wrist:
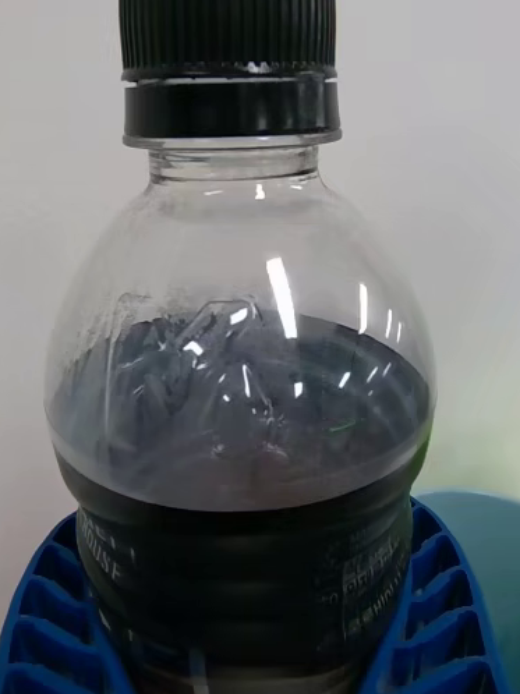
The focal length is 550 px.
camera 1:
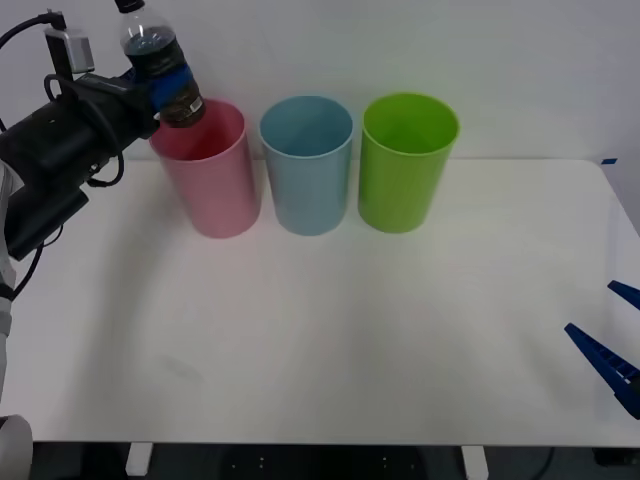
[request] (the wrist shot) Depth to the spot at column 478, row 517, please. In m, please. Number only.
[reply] 0.349
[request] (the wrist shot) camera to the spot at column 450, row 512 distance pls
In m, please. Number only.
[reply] 0.350
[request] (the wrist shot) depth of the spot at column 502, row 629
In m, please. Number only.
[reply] 0.355
